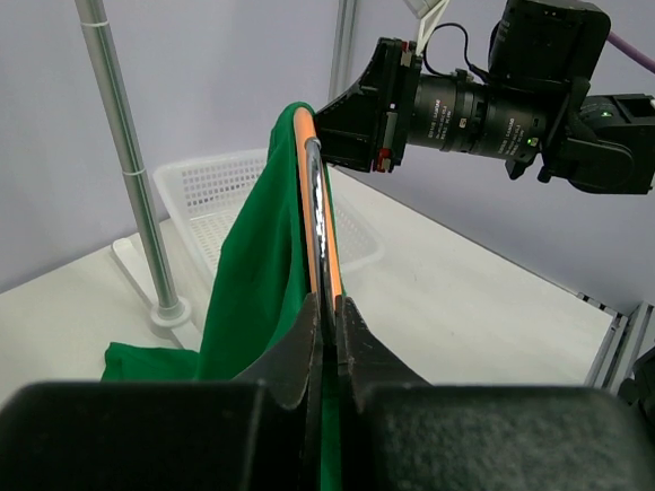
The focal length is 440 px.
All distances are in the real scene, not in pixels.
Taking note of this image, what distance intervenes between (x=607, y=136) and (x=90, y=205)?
26.68 inches

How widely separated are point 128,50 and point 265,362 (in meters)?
0.656

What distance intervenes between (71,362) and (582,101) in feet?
2.047

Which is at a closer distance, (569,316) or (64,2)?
(64,2)

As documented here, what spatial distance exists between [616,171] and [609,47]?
448 mm

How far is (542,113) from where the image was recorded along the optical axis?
0.328 m

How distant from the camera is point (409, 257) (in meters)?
0.799

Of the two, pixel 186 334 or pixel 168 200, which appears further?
pixel 168 200

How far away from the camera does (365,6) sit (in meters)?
0.875

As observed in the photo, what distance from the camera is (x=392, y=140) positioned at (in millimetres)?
344

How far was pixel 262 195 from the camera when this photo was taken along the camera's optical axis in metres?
0.257

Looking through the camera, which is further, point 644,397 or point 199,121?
point 199,121

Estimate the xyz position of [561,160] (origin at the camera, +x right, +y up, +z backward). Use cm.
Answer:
(17.7, 6.4, -32.5)

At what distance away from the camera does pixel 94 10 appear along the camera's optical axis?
1.163 ft

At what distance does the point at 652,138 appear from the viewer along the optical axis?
309mm

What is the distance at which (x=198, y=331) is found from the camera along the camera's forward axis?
23.55 inches

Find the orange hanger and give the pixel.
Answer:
[321, 200]

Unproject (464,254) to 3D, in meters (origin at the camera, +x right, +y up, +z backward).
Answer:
(0.259, -0.017, -0.823)
